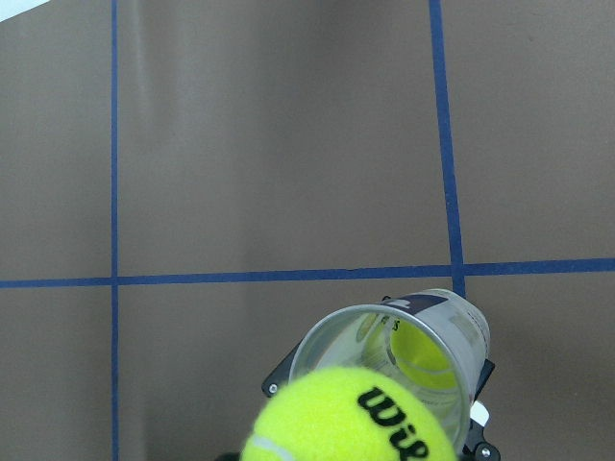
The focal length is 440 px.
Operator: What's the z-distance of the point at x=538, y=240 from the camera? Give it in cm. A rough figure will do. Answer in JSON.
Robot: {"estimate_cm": 35}
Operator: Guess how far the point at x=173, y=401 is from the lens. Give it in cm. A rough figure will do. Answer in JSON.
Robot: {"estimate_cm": 49}
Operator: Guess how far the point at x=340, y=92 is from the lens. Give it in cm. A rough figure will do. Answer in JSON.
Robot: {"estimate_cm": 43}
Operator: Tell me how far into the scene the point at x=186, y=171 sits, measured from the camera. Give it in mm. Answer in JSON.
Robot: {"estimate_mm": 506}
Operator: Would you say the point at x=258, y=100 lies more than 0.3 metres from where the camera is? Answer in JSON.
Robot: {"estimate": true}
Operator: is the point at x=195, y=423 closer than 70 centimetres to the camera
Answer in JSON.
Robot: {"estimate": true}
